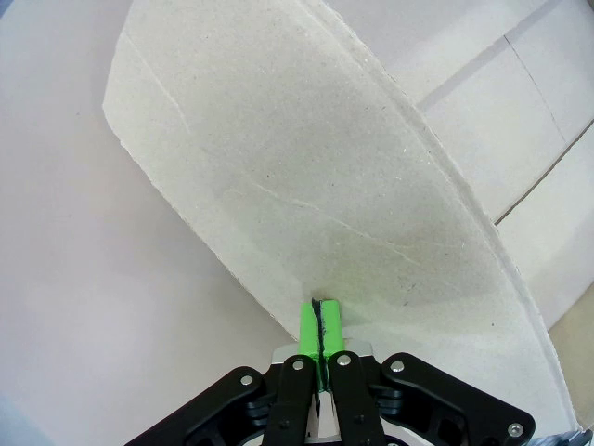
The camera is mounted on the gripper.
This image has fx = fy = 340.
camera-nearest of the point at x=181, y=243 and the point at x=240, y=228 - The point at x=240, y=228.
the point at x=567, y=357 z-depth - 7.3 inches.
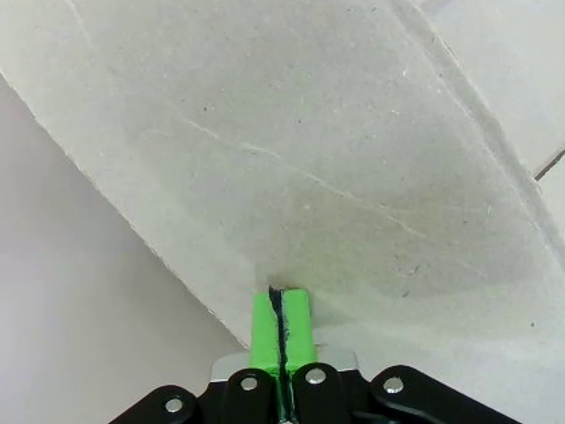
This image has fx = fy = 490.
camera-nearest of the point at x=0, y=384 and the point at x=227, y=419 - The point at x=227, y=419.
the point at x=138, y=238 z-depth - 7.9 inches.
